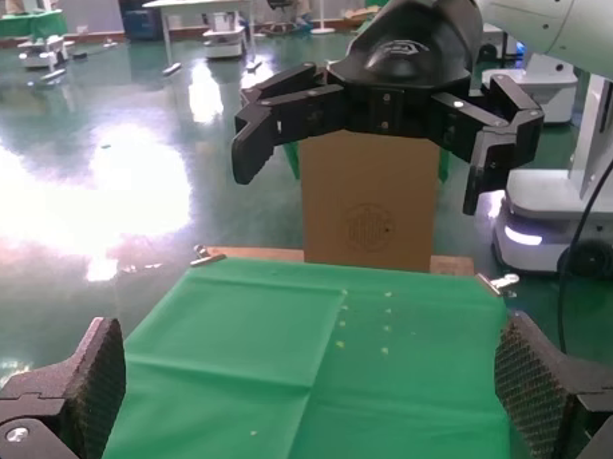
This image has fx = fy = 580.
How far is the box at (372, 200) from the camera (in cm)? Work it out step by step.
Real size ~ 38.9 cm
Opposite edges: (302, 194), (436, 206)
Apparent size = sqrt((436 - 302)**2 + (206 - 194)**2) = 135 px
Depth = focal length * real size / apparent size = 580 * 38.9 / 135 = 167.1 cm
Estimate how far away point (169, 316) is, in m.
0.974
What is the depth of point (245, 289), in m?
1.045
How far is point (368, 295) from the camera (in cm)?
103.4
